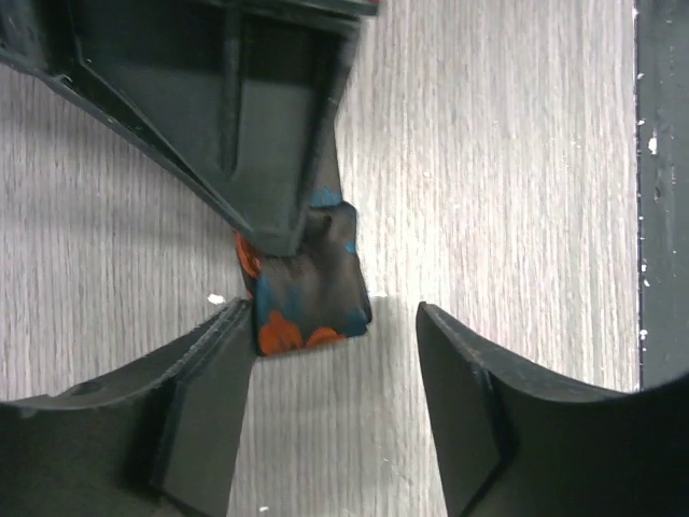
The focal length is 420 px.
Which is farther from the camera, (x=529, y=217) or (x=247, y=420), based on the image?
(x=529, y=217)

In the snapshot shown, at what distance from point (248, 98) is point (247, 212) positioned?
3.5 cm

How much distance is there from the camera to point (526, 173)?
18.4cm

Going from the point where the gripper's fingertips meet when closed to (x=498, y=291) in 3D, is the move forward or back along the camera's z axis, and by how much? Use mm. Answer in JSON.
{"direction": "forward", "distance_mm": 31}

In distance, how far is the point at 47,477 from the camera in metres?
0.049

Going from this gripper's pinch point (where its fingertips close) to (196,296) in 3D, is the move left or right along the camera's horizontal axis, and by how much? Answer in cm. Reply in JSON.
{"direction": "left", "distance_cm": 5.1}

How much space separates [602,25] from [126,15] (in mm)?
208

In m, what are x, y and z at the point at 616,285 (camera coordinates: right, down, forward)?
(0.125, 0.012, 0.193)

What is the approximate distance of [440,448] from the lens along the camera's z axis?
0.389ft

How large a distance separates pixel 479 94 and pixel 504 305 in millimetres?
91

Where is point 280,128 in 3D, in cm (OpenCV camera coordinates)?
(-1.6, -3.2, 10.4)

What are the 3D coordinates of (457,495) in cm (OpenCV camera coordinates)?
(2.7, 5.7, 10.2)

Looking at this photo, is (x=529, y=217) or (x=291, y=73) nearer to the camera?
(x=291, y=73)

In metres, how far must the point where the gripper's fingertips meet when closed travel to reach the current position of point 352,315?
0.010

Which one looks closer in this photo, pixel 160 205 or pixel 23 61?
pixel 23 61

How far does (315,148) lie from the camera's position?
0.106 meters

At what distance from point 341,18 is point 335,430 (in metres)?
0.139

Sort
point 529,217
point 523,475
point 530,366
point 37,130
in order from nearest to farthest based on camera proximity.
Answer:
1. point 523,475
2. point 530,366
3. point 37,130
4. point 529,217

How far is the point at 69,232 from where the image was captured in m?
0.144

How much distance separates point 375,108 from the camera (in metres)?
0.170

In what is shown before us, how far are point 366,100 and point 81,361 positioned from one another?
0.467 ft

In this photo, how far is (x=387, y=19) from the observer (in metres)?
0.173

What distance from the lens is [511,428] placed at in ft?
0.230

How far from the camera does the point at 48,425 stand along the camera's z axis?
4.5cm

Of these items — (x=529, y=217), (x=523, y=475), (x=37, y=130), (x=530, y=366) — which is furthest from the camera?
(x=529, y=217)

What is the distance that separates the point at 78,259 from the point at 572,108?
0.212 metres

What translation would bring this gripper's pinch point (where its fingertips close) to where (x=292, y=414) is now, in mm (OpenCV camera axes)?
(-17, 40, 10)
